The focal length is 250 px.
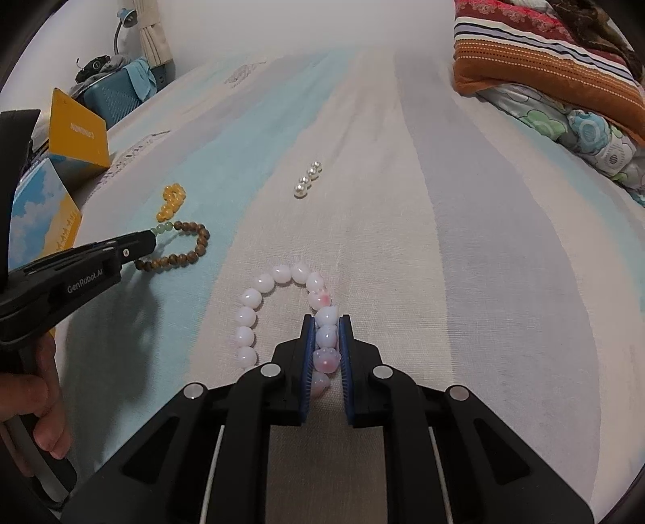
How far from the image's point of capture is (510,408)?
0.096 metres

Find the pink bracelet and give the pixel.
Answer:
(258, 290)

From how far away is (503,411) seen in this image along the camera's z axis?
0.096 meters

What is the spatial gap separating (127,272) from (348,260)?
0.606 ft

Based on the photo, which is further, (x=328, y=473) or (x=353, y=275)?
(x=353, y=275)

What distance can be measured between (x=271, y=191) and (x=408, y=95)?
458 mm

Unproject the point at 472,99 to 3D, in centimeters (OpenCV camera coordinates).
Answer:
(39.8, -45.3, 49.3)

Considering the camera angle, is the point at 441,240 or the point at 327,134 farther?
the point at 327,134

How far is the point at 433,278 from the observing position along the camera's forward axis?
0.151 metres

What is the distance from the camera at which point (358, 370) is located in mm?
79

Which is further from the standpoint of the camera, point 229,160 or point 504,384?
point 229,160

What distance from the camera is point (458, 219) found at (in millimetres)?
186

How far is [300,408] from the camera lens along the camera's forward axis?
64mm

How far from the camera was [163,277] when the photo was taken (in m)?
0.157

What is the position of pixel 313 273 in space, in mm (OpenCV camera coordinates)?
(-9, 6, 149)

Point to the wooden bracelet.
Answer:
[194,242]

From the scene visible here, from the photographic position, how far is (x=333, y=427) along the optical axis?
0.102 meters

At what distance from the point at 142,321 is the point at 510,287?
0.263m

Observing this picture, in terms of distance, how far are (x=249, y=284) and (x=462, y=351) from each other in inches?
5.35
